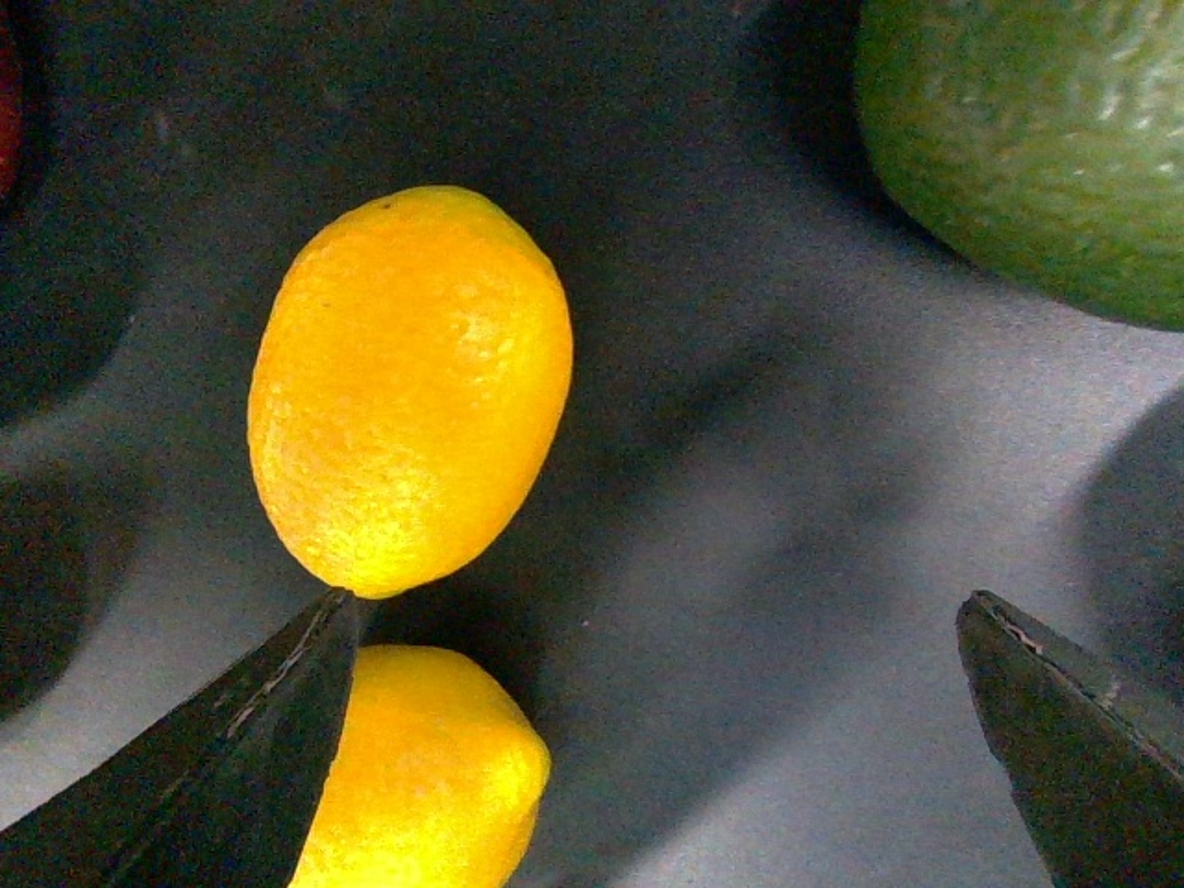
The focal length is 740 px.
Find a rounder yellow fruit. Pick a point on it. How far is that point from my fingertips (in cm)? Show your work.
Where the fingertips would meet: pixel (650, 618), depth ≈ 10.0 cm
Rounder yellow fruit: pixel (409, 387), depth ≈ 12.1 cm
Forward = object depth - fingertip depth = 12.1 - 10.0 = 2.1 cm
Right of the fingertips ≈ -3.8 cm
Down from the fingertips ≈ -3.3 cm
Total distance = sqrt(forward^2 + right^2 + down^2) = sqrt(2.1^2 + (-3.8)^2 + (-3.3)^2) = 5.5 cm
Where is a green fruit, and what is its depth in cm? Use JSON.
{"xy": [1022, 121], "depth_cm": 9.2}
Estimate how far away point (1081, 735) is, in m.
0.078
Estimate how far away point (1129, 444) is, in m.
0.142
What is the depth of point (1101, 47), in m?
0.083
